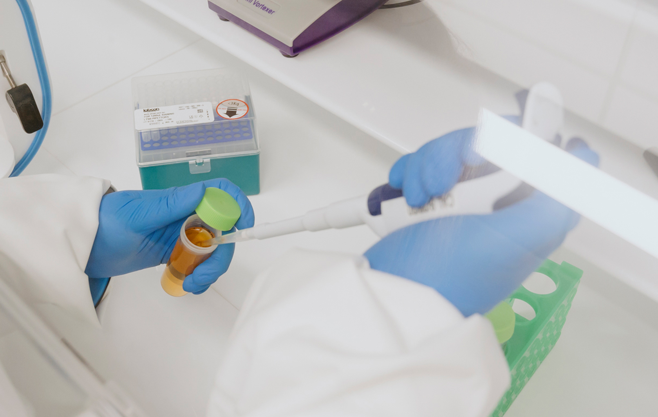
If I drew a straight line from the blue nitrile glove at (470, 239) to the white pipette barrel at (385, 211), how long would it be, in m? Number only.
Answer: 0.061
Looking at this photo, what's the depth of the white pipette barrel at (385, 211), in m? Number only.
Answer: 0.450
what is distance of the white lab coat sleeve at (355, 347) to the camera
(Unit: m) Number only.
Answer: 0.429
